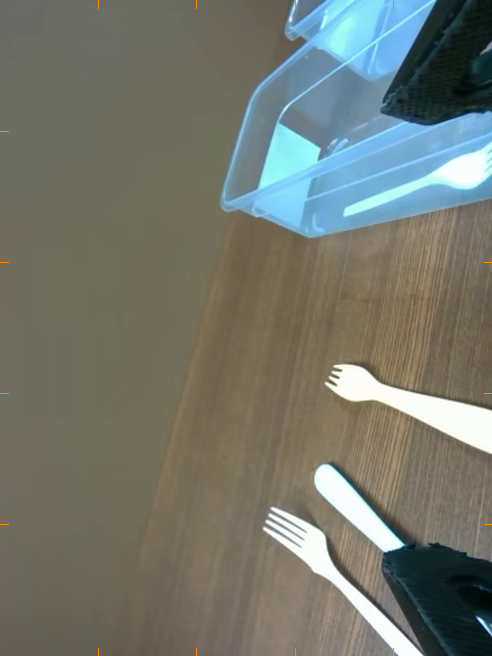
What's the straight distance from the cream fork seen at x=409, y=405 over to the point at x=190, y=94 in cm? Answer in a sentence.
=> The direct distance between the cream fork seen at x=409, y=405 and the point at x=190, y=94 works out to 53.6 cm.
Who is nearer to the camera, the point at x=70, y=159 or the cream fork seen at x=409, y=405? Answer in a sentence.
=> The nearer to the camera, of the point at x=70, y=159 and the cream fork seen at x=409, y=405, is the cream fork seen at x=409, y=405.
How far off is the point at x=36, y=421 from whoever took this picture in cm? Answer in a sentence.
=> The distance from the camera to the point at x=36, y=421 is 52.8 cm.
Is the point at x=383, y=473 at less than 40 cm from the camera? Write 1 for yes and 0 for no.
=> 1
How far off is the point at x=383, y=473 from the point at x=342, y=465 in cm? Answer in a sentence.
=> The vector from the point at x=342, y=465 to the point at x=383, y=473 has a length of 4.0 cm.
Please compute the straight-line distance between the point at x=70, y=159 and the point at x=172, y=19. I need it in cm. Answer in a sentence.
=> From the point at x=70, y=159 to the point at x=172, y=19 it is 25.3 cm.
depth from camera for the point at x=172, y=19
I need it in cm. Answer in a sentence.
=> The z-distance from the camera to the point at x=172, y=19 is 60.9 cm.
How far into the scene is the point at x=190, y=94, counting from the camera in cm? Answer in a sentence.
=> From where the picture was taken, the point at x=190, y=94 is about 62.4 cm away.
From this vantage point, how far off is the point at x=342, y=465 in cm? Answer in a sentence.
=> The point at x=342, y=465 lies at roughly 33.1 cm from the camera.
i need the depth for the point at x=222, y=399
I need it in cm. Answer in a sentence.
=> The point at x=222, y=399 has a depth from the camera of 51.4 cm.
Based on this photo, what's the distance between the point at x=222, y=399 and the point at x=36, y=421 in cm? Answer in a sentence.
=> A string stretched from the point at x=222, y=399 to the point at x=36, y=421 would measure 22.6 cm.
